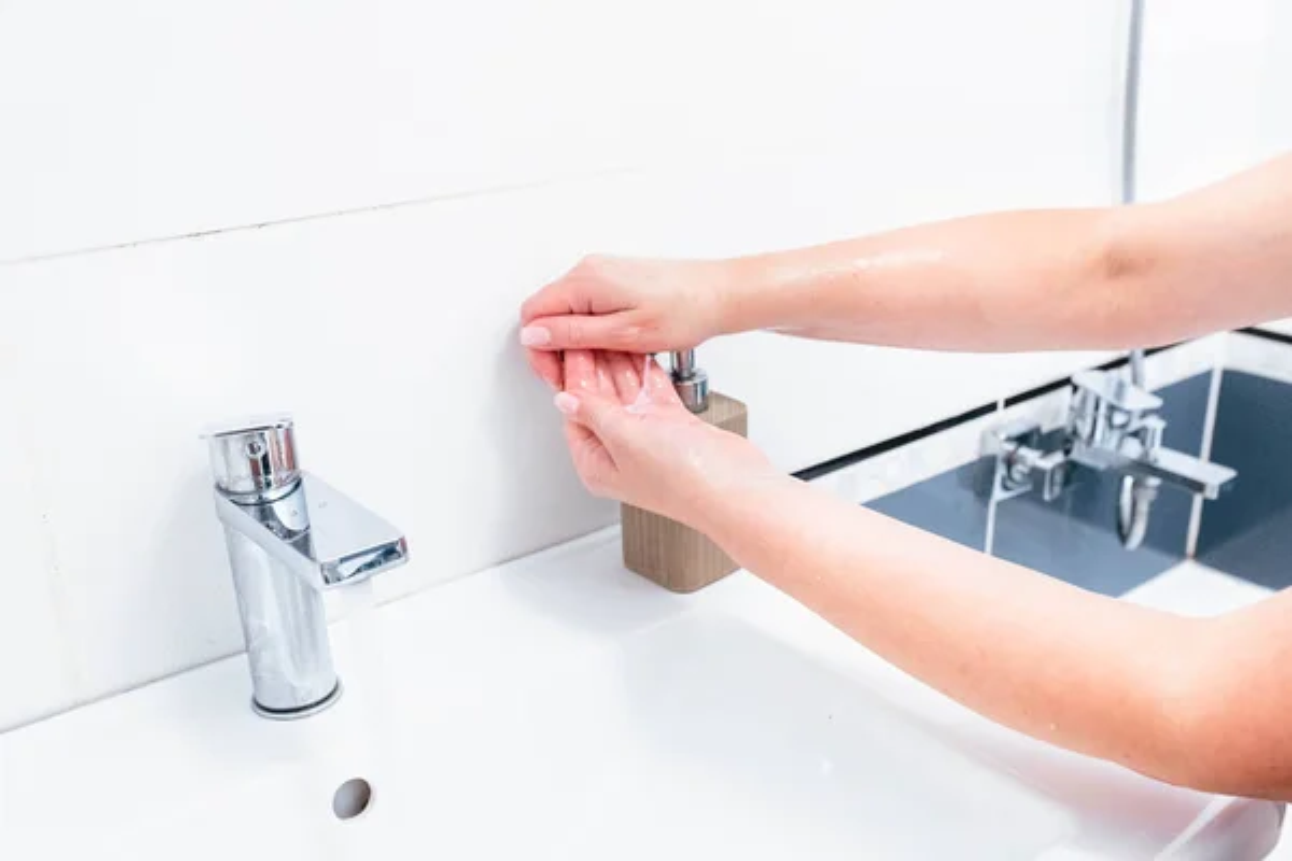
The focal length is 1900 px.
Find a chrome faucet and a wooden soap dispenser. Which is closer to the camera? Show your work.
Chrome faucet: pixel (289, 560), depth ≈ 95.9 cm
Wooden soap dispenser: pixel (677, 539), depth ≈ 114.2 cm
Compare the depths: 95.9 < 114.2
Answer: chrome faucet
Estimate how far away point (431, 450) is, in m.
1.125
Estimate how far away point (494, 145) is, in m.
1.095
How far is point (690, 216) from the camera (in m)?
1.191
